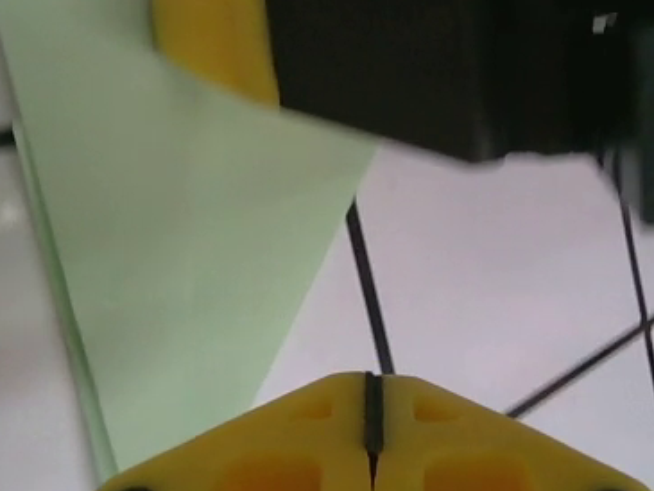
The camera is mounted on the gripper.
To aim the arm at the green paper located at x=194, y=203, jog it 3.6 cm left and 0.0 cm up.
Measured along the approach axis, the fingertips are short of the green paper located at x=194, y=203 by 5.4 cm.
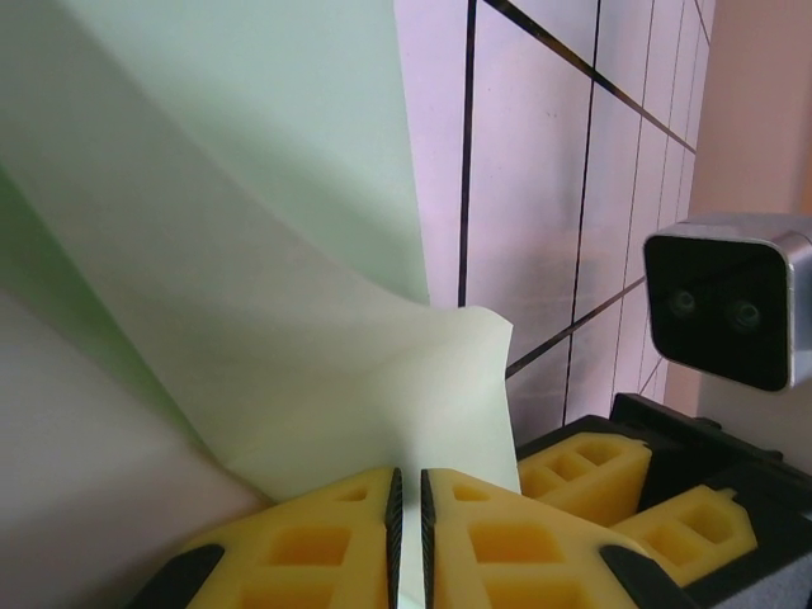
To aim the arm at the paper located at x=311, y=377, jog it 1.6 cm left and 2.8 cm up.
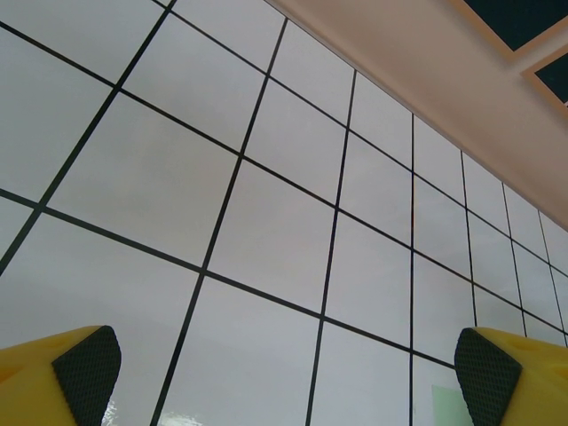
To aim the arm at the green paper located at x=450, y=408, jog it 14.6 cm right and 21.7 cm down.
